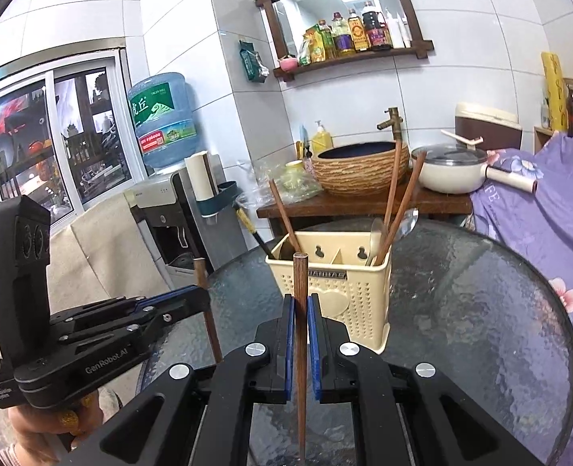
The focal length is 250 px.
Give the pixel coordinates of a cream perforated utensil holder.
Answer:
(340,295)

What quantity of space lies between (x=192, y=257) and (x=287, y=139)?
734 millimetres

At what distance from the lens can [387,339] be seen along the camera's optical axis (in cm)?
31.3

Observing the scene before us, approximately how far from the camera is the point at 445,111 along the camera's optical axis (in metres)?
0.844

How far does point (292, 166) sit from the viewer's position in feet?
3.691

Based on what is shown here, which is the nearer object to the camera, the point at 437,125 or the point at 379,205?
the point at 379,205

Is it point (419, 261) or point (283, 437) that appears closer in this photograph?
point (283, 437)

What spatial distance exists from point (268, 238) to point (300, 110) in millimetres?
671

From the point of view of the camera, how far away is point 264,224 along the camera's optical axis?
1086mm

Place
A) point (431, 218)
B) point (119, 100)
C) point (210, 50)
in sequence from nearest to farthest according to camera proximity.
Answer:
point (431, 218) < point (210, 50) < point (119, 100)

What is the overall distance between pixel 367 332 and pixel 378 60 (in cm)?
112.6

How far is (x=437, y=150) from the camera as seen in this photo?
70.5 cm

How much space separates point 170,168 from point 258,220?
44.3 centimetres

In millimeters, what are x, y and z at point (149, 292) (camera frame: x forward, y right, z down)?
(1042, -666, 284)

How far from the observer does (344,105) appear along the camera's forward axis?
105.0cm

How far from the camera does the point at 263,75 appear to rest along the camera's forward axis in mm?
898

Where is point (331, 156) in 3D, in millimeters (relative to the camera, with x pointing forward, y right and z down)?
(1038, 195, -336)

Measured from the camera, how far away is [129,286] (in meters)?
0.947
